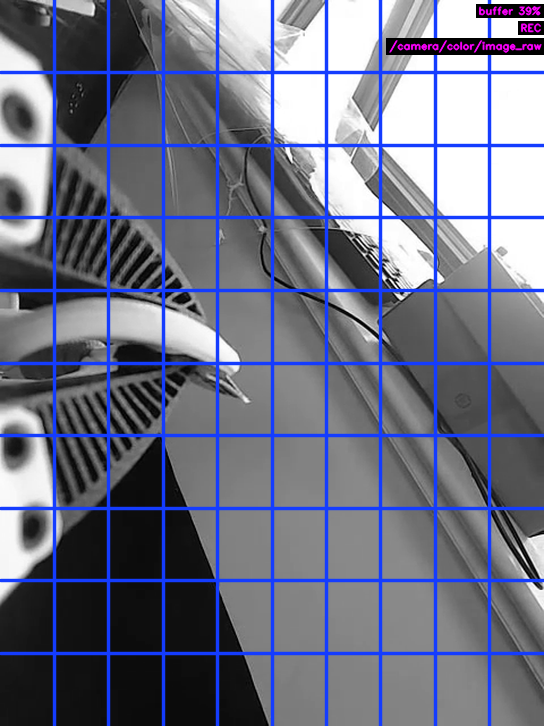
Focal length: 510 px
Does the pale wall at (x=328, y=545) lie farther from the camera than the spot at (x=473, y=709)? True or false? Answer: True.
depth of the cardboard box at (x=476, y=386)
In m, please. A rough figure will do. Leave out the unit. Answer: 0.35
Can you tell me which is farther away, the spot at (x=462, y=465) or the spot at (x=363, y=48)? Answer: spot at (x=363, y=48)
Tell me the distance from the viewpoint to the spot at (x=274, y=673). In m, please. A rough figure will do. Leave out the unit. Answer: 0.44
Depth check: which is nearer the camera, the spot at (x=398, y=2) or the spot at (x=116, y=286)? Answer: spot at (x=116, y=286)
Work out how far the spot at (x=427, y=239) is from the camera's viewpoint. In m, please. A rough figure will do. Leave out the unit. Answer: 0.77
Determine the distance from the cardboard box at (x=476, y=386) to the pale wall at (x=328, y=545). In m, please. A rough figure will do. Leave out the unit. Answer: 0.17
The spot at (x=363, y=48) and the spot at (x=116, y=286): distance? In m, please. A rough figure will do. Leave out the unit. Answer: 0.81
